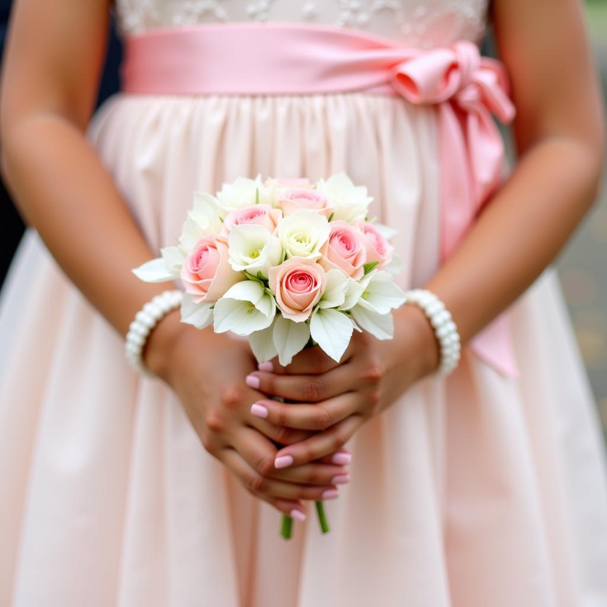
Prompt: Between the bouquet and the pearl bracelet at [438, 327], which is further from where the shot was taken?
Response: The pearl bracelet

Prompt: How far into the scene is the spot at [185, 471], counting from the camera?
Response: 79.8 cm

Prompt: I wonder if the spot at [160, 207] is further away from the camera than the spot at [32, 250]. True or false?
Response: False

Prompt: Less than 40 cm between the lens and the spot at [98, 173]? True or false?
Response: False

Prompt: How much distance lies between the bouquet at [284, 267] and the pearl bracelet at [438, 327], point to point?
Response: 15.9 cm

